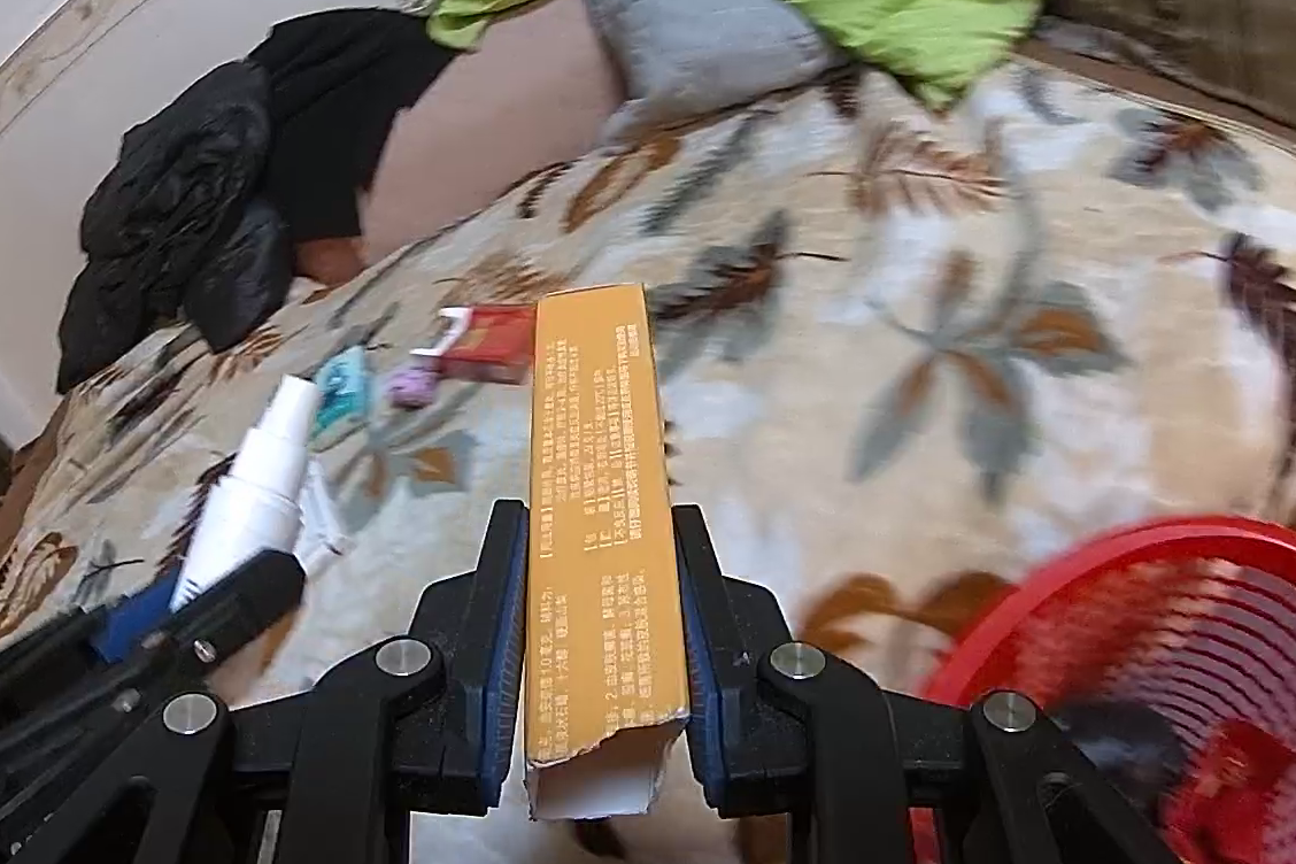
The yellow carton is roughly 2 centimetres across.
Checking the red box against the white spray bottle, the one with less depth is the white spray bottle.
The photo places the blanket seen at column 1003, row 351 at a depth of 30 centimetres.
